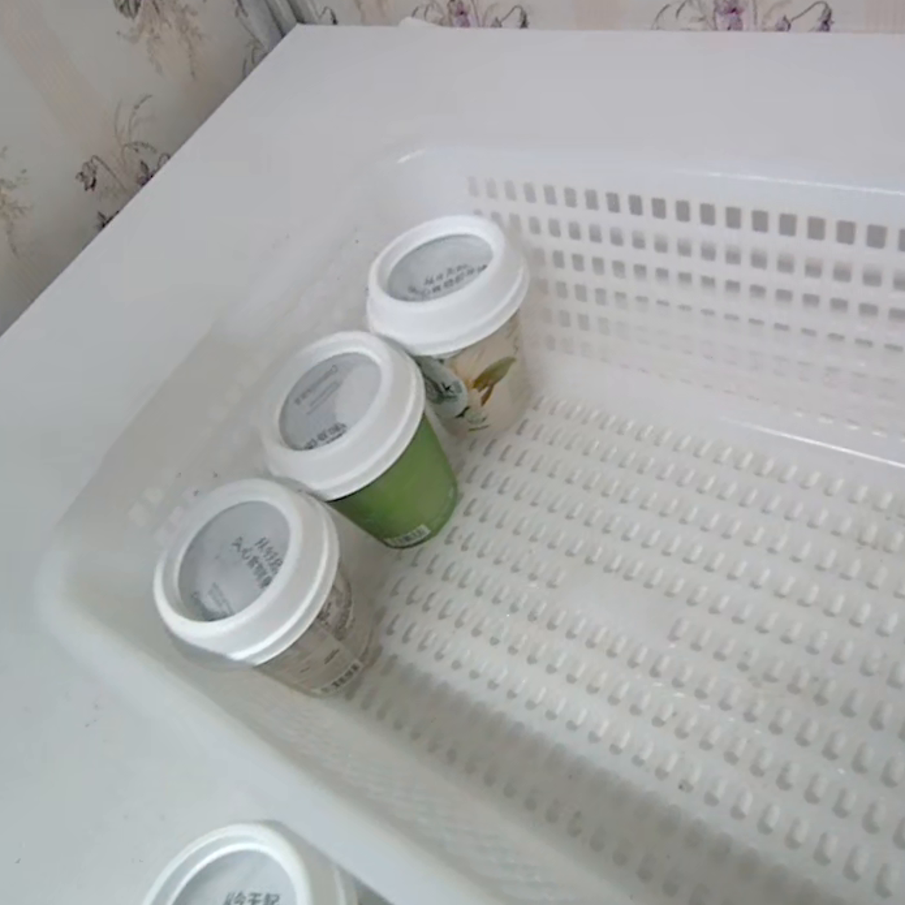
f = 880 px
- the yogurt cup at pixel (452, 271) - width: 6.6 centimetres
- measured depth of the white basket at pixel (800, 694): 31.9 centimetres
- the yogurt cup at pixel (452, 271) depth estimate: 39.1 centimetres
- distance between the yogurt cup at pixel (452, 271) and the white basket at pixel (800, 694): 22.0 centimetres
